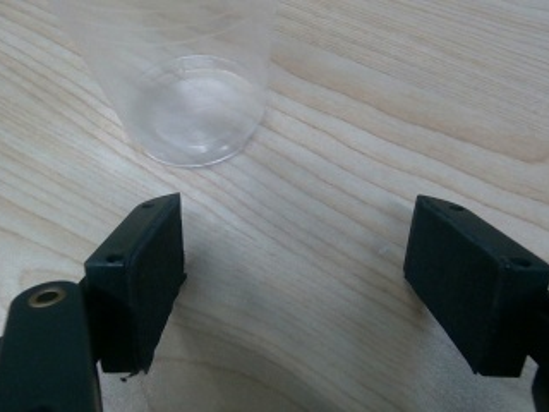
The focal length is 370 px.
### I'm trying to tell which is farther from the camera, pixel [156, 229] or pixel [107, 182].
pixel [107, 182]

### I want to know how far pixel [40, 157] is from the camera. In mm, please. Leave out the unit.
122

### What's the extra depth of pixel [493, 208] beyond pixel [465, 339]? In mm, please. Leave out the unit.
45

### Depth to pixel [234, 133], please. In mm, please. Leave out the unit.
117

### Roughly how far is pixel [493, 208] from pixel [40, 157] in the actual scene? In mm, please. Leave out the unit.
148

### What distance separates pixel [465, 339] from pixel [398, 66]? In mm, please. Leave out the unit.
112

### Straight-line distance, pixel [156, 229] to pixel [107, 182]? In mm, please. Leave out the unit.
54

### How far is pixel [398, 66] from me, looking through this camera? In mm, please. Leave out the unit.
148

